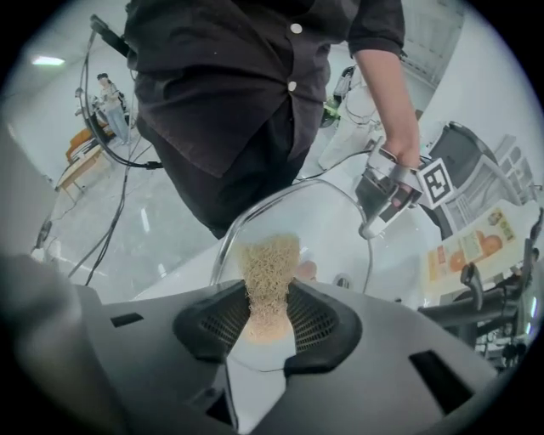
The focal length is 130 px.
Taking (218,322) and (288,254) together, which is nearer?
(218,322)

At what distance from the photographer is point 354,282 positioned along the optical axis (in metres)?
0.26

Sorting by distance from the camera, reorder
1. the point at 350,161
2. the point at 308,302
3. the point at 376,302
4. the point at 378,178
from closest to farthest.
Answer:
the point at 376,302 → the point at 308,302 → the point at 378,178 → the point at 350,161

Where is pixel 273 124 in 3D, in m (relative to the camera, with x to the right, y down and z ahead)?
(0.004, -0.134, 0.167)

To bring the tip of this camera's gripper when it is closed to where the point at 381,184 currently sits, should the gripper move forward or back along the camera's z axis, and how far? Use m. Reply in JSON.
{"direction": "forward", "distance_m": 0.085}

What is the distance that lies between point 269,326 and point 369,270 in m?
0.33

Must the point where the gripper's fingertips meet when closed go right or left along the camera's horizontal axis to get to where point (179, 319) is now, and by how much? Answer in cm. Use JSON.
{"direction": "left", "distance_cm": 3.5}

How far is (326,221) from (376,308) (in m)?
0.25

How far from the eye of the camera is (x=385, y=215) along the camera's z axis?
0.17 metres

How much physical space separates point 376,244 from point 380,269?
0.08 m

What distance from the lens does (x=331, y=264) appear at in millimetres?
278

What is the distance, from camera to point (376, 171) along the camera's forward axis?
172 mm

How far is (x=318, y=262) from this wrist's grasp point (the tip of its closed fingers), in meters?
0.21

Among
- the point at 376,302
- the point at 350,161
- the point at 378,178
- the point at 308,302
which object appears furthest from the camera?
the point at 350,161

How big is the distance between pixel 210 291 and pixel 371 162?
269mm

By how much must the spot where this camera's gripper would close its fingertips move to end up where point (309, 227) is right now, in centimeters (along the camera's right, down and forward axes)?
(9.1, -2.8, 16.2)

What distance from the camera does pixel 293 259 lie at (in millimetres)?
97

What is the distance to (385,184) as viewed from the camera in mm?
182

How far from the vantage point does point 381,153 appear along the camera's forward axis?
161 millimetres

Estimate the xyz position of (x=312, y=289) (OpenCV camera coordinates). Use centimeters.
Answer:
(2.9, 5.1, 8.0)

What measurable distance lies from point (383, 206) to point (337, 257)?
17.2cm

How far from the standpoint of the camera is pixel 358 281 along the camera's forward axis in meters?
0.26

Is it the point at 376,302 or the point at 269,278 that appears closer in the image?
the point at 376,302

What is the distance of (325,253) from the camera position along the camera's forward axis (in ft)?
0.93

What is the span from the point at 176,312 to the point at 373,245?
17.08 inches

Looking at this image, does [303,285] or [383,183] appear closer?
[303,285]

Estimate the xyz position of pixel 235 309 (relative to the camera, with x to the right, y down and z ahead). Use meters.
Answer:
(-0.027, 0.072, 0.083)
